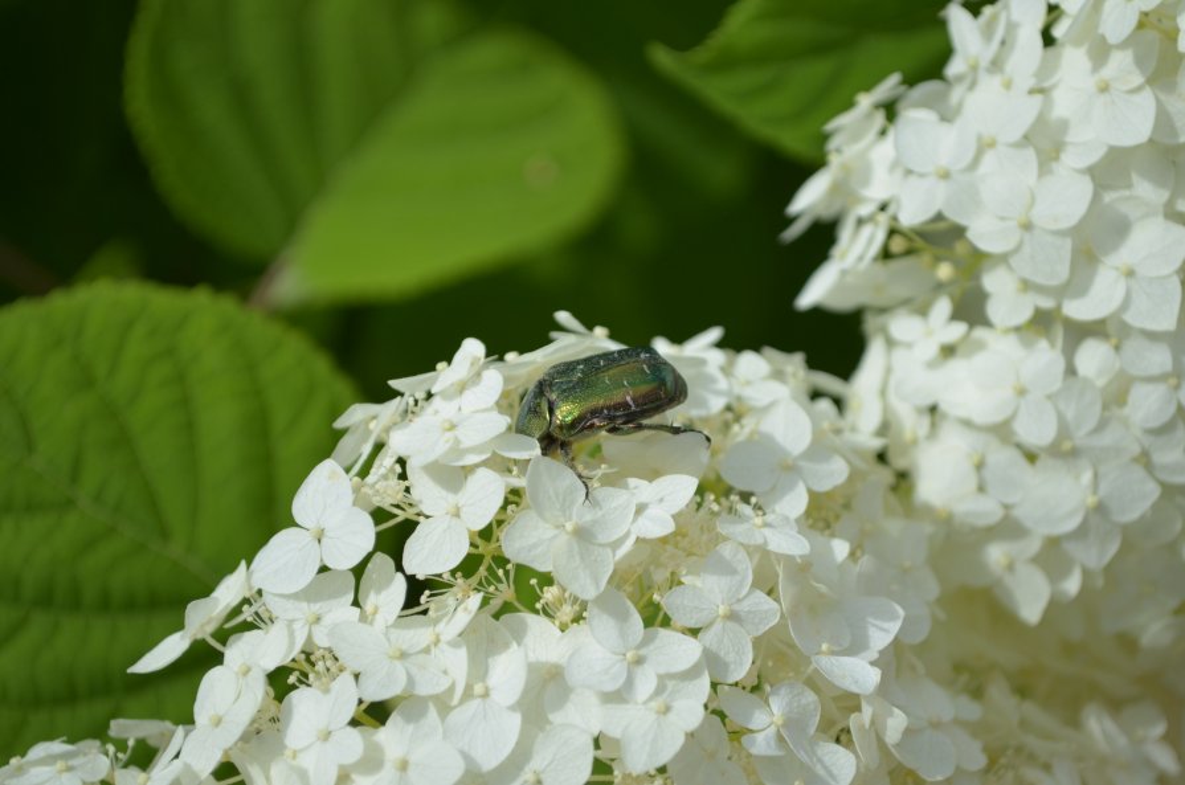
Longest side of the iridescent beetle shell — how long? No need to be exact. around 16 millimeters
